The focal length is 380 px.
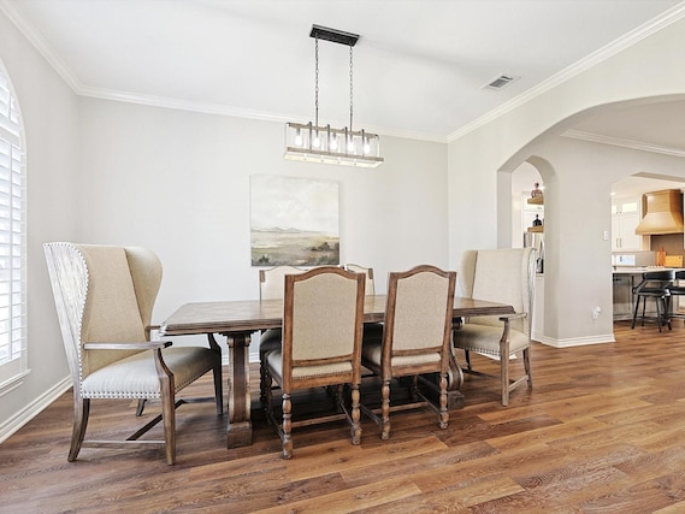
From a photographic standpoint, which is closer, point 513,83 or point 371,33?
point 371,33

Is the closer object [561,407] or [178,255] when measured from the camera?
[561,407]

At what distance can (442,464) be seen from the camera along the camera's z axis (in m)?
1.95

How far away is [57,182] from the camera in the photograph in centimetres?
316

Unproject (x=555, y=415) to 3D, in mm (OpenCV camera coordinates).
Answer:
(1464, 1089, 2516)

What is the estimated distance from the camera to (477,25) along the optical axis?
2.56 meters

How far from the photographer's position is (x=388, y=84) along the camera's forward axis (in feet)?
11.3

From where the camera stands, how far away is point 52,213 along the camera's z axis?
121 inches

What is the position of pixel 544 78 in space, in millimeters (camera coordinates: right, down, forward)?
(1819, -1600, 3296)

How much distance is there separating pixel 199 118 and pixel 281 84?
1040 millimetres

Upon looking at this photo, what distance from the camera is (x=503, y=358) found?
8.99 feet

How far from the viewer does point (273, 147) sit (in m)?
4.19

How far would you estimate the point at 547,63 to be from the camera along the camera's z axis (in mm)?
3029

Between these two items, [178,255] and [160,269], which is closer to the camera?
[160,269]

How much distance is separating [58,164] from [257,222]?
173cm

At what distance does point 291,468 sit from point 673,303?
849cm

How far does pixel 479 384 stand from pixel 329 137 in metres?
2.41

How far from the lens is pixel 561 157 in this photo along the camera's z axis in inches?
176

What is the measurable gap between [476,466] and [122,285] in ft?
7.85

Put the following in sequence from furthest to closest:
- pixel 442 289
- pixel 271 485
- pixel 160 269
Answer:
pixel 160 269, pixel 442 289, pixel 271 485

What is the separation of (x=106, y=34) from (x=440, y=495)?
359 centimetres

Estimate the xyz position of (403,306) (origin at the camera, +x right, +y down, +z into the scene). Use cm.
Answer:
(37, 30, 225)

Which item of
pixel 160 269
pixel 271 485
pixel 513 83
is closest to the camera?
pixel 271 485
